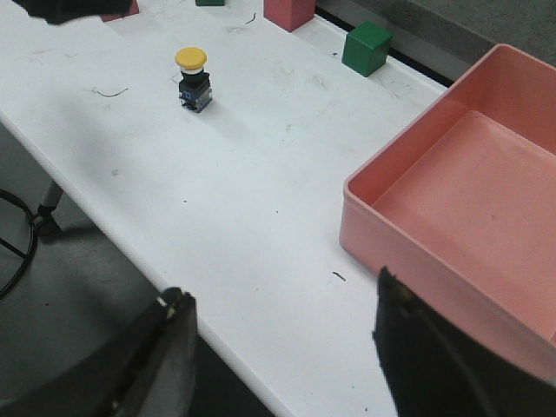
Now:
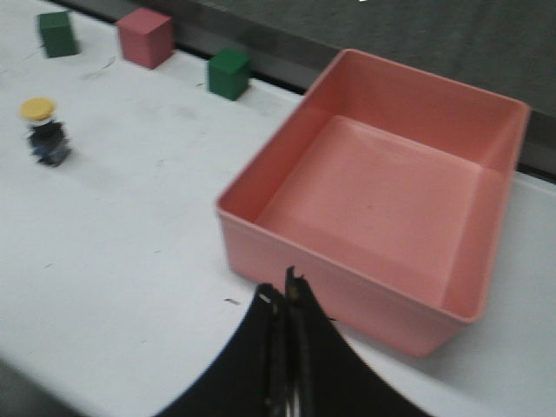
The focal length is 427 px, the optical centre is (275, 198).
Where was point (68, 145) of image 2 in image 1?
[210, 95]
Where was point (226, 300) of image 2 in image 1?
[334, 273]
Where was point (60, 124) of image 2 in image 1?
[207, 75]
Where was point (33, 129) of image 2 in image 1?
[182, 75]
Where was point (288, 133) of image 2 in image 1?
[425, 124]
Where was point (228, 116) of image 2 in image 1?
[358, 92]
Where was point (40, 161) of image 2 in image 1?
[184, 104]
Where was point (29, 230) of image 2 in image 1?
[170, 169]
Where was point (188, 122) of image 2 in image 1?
[319, 91]
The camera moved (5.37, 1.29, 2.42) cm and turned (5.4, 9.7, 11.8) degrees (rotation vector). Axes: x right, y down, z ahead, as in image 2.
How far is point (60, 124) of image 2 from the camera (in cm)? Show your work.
Match in image 1: (207, 75)
Lens distortion: small
Corrected for the turn = (207, 75) rotated by (-5.4, -9.7, -11.8) degrees = (112, 137)
Parallax in x = 112 − 60 = 52 px
Pixels from centre = 112 − 275 = -163 px
Depth = (focal length × move right − pixels from centre × move ahead) ÷ parallax = (427 × 5.37 − (-163) × 2.42) ÷ 52 = (2292.99 − (-394.46)) ÷ 52 = 2687.45 ÷ 52 = 51.7 cm
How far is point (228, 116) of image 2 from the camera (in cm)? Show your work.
Match in image 1: (358, 92)
Lens distortion: small
Corrected for the turn = (358, 92) rotated by (-5.4, -9.7, -11.8) degrees = (266, 128)
Parallax in x = 266 − 228 = 38 px
Pixels from centre = 266 − 275 = -9 px
Depth = (focal length × move right − pixels from centre × move ahead) ÷ parallax = (427 × 5.37 − (-9) × 2.42) ÷ 38 = (2292.99 − (-21.78)) ÷ 38 = 2314.77 ÷ 38 = 60.9 cm
